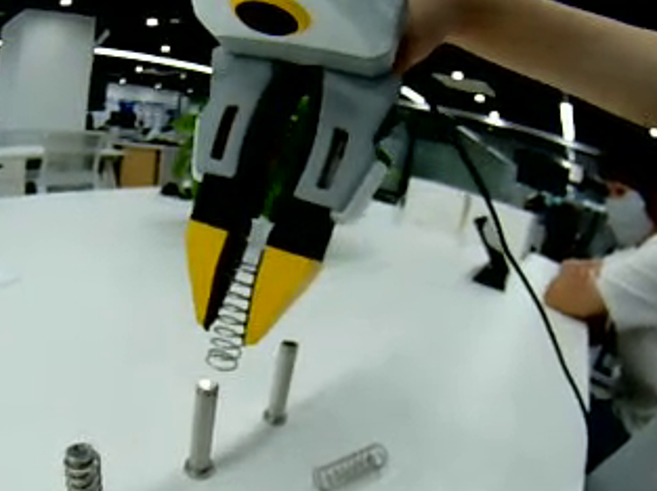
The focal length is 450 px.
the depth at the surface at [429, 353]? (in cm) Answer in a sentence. The photo places the surface at [429, 353] at a depth of 46.6 centimetres.
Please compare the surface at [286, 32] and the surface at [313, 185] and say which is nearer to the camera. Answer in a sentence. Out of the surface at [286, 32] and the surface at [313, 185], closest to the camera is the surface at [286, 32].
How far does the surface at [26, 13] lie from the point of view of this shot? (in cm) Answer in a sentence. From the lens, the surface at [26, 13] is about 401.1 centimetres away.
